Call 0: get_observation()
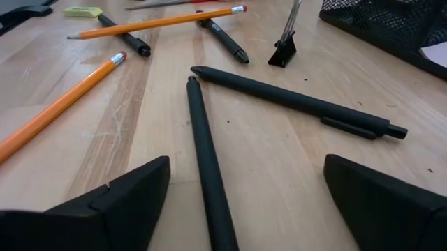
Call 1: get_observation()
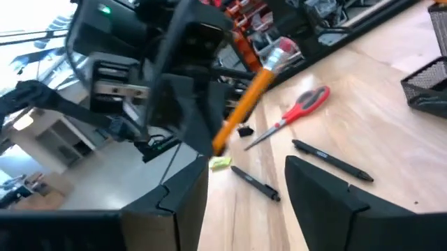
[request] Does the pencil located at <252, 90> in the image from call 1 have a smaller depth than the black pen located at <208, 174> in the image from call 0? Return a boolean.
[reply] False
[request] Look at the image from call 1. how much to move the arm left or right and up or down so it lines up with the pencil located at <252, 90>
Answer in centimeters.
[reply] Right: 0.8 centimeters, then up: 2.5 centimeters.
